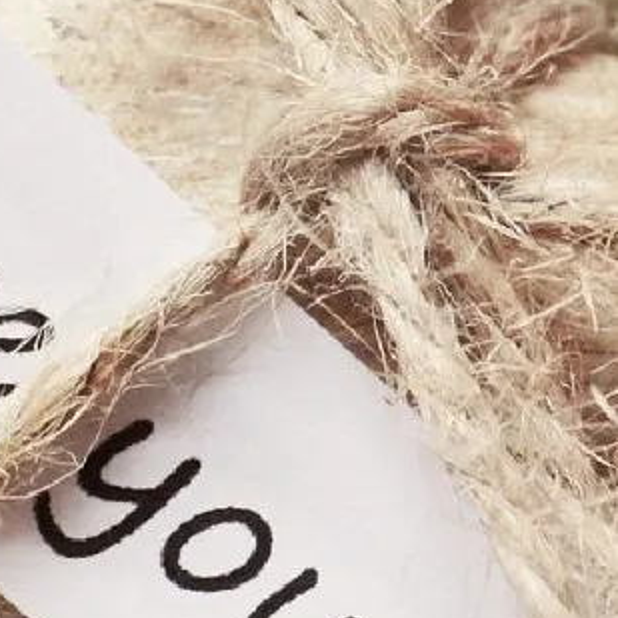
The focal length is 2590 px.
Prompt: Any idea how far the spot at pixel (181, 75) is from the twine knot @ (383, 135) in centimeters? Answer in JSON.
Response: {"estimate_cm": 1.2}

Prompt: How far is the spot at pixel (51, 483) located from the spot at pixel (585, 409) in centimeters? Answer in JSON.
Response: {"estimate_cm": 2.5}

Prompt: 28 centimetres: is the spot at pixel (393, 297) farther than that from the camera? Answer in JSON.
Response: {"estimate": false}

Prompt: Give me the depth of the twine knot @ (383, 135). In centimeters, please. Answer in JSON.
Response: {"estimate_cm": 11.4}

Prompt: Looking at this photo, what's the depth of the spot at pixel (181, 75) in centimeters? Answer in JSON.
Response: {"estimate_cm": 12.2}

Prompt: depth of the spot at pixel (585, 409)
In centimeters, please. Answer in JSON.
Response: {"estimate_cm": 12.1}

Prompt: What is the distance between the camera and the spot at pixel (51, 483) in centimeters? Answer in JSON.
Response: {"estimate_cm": 11.8}

